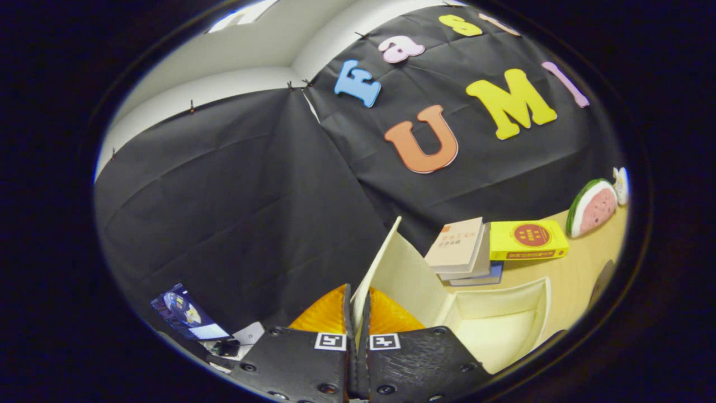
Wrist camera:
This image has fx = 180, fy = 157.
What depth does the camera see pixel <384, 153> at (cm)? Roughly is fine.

90 centimetres

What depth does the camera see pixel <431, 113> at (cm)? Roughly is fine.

68 centimetres

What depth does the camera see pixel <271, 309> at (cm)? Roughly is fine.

66 centimetres

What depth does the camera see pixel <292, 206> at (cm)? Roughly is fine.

82 centimetres

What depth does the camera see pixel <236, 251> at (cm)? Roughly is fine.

63 centimetres

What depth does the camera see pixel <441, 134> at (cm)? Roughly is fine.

69 centimetres

